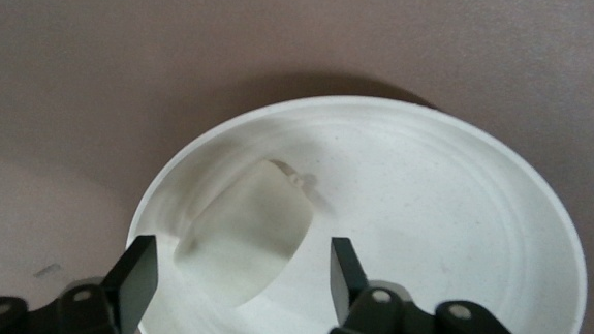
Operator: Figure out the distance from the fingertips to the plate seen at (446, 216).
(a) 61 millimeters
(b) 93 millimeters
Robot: (b)
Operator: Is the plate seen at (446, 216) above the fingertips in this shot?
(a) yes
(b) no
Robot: (a)
